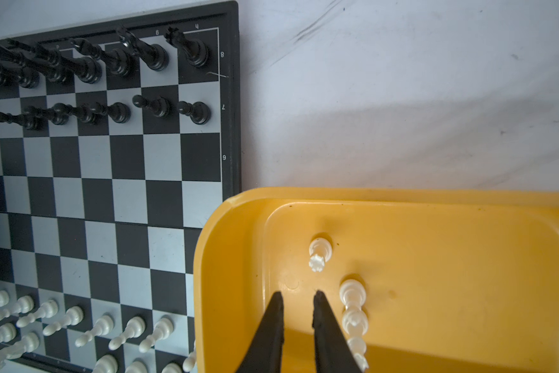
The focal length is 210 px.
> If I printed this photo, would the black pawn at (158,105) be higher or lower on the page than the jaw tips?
The black pawn at (158,105) is higher in the photo.
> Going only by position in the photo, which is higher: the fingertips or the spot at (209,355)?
In the photo, the fingertips appear higher than the spot at (209,355).
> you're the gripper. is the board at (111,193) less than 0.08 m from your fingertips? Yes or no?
no
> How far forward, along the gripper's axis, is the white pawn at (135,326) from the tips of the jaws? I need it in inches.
Roughly 2.1 in ahead of the tips.
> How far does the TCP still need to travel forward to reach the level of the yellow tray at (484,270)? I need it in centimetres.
About 4.3 cm along the axis.
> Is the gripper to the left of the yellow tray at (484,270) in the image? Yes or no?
yes
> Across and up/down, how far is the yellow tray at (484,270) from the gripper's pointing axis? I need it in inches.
It's 5.1 in right and 1.2 in down.
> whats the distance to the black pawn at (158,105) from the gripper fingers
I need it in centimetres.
It's 16.4 cm.
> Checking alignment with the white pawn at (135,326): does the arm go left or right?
Left, judging by the image.
